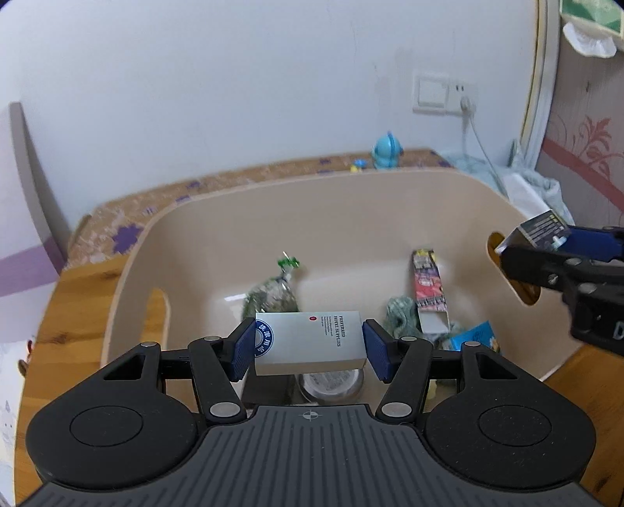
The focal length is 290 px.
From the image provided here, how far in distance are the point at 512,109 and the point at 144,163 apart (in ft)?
2.874

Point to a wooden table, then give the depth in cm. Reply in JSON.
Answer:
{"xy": [78, 296], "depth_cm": 30.1}

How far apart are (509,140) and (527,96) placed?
0.494 ft

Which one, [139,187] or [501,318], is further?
[139,187]

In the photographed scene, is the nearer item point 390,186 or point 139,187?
point 390,186

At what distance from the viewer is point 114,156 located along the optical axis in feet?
1.438

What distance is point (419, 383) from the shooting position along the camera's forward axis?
0.236 feet

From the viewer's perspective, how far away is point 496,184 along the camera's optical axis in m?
0.500

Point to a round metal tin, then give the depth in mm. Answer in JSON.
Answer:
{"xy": [332, 384], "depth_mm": 193}

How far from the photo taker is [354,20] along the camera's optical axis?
38.5 centimetres

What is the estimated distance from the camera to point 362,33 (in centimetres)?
40.4

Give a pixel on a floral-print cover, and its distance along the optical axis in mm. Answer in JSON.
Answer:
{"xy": [129, 230], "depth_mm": 404}

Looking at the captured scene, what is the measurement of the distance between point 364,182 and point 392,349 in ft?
0.573

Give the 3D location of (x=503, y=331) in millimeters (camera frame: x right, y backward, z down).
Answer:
(177, -220, 69)

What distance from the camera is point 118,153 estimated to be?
0.437m

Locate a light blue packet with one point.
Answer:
[474, 337]

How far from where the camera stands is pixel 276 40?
15.28 inches

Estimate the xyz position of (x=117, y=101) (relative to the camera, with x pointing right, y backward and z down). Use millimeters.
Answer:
(-341, -374, -273)

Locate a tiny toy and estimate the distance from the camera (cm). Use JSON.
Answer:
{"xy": [387, 153], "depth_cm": 46.9}

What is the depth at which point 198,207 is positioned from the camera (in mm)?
226

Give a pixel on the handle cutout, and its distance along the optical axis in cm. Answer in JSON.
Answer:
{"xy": [530, 293], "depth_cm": 19.4}

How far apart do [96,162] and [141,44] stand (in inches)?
9.46

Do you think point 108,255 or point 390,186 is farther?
point 108,255
